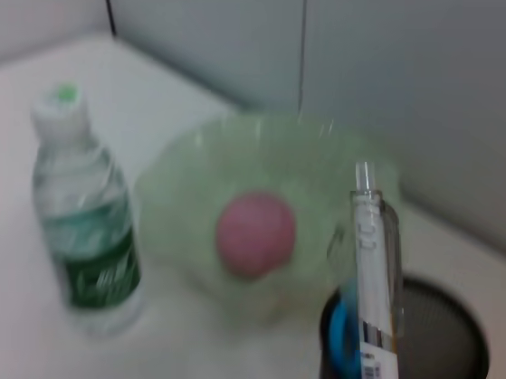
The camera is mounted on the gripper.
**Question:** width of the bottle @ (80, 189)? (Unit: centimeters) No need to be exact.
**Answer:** 6cm

